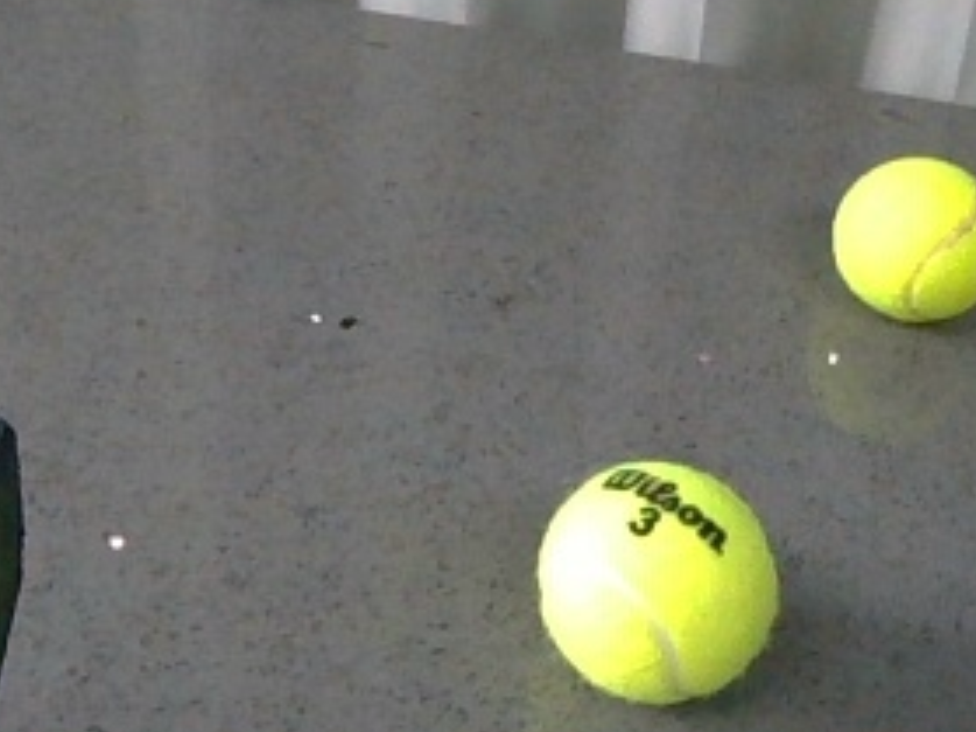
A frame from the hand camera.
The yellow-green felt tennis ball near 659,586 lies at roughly 37.5 centimeters from the camera.
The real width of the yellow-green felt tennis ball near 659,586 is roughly 6.7 centimeters.
